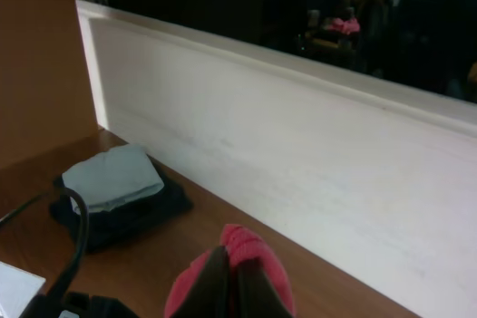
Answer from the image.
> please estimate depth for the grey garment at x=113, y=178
It's about 69.8 cm away.
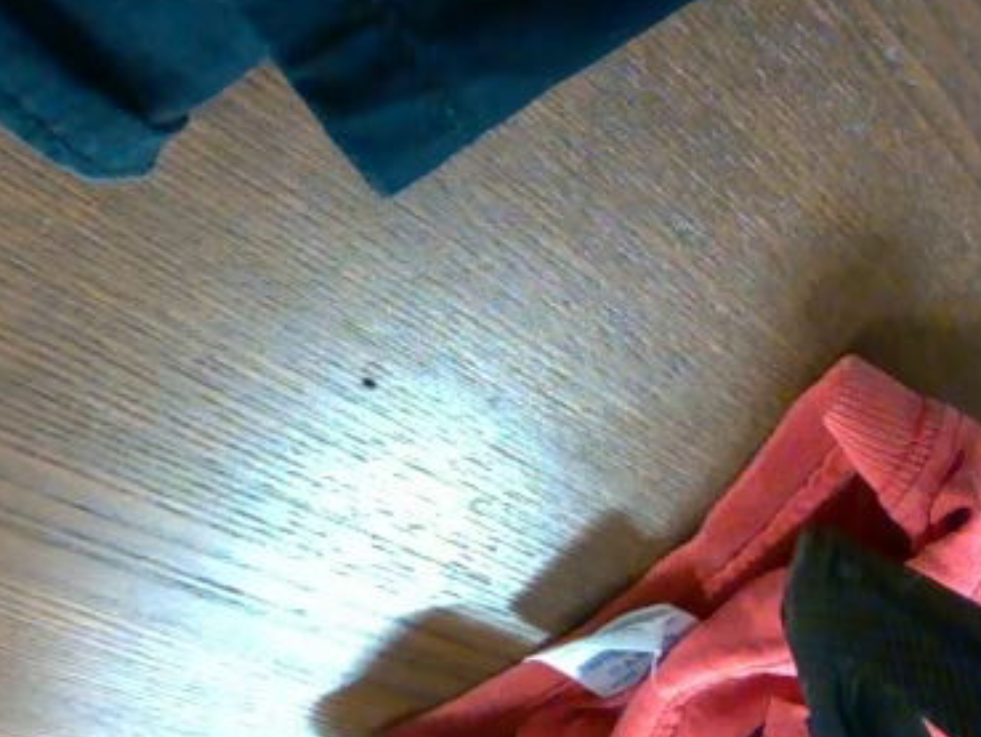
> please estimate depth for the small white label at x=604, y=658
It's about 20.3 cm away.
